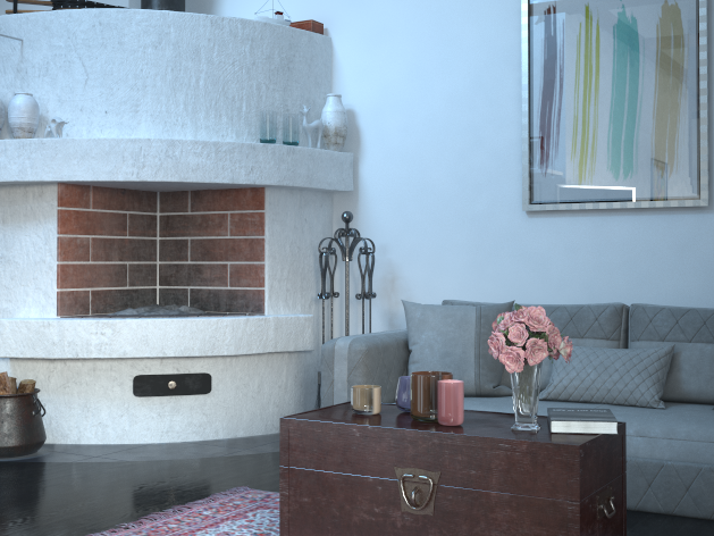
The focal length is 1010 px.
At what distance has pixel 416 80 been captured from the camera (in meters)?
5.76

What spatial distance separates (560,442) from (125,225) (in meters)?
3.73

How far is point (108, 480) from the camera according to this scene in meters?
4.42

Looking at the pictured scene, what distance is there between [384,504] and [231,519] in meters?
1.10

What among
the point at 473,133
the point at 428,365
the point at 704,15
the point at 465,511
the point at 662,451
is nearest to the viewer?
the point at 465,511

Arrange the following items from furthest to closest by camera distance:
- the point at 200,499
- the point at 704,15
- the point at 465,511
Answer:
the point at 704,15, the point at 200,499, the point at 465,511

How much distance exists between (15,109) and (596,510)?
381 cm

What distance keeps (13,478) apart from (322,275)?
1.91m

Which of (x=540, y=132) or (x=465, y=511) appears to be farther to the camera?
(x=540, y=132)

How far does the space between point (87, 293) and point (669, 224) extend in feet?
10.1

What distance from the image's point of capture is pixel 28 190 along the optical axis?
5405mm

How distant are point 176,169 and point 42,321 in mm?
1045

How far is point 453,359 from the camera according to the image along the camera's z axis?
456 centimetres

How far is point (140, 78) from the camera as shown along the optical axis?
17.6 feet

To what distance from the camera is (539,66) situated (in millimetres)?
5341

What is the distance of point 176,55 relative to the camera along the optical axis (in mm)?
5412

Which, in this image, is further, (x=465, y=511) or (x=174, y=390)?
(x=174, y=390)

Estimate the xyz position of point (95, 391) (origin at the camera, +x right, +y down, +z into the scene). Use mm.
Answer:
(-1375, 648, 5343)

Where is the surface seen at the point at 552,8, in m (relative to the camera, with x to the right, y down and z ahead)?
(1.04, -1.38, 5.30)

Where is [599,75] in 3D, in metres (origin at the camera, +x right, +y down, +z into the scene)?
(1.26, -1.00, 5.17)

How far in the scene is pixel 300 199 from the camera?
5.79 m

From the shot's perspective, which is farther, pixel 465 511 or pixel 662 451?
pixel 662 451

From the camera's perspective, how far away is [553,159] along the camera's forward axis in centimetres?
531
